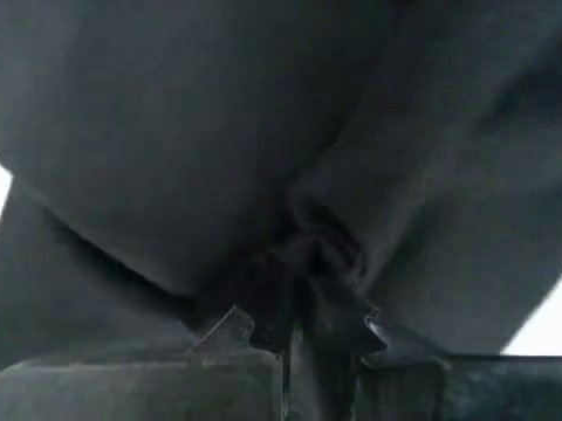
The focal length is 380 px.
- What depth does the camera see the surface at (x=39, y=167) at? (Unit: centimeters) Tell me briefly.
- Roughly 12.2 centimetres.
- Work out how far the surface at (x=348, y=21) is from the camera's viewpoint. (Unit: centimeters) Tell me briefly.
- Looks like 10.5 centimetres.
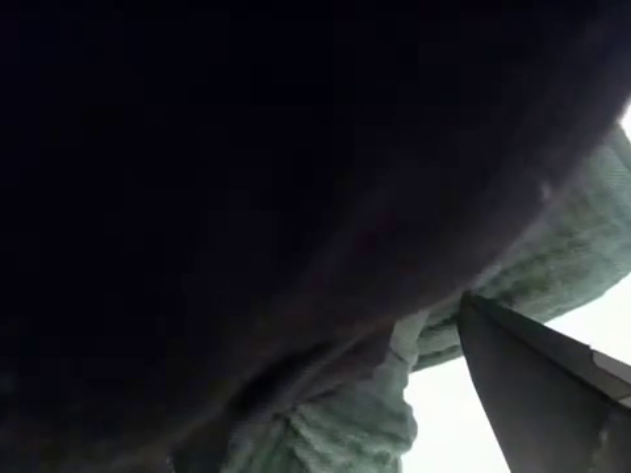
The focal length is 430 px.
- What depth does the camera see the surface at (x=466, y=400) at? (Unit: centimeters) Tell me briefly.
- Roughly 15.5 centimetres.
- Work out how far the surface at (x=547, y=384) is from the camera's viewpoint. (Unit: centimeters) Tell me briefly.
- Looks like 7.1 centimetres.
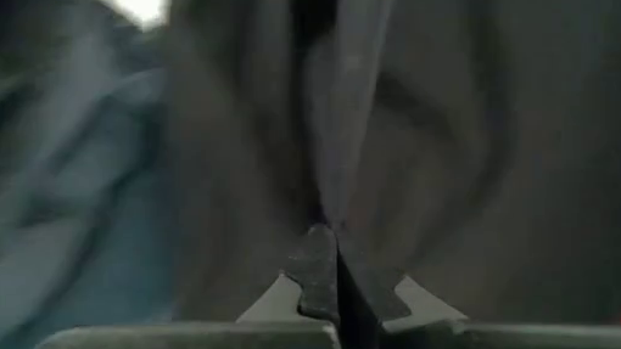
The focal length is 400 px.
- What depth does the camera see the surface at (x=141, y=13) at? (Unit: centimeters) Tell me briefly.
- Roughly 20.4 centimetres.
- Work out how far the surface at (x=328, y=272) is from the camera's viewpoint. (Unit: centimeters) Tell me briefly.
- Looks like 7.6 centimetres.
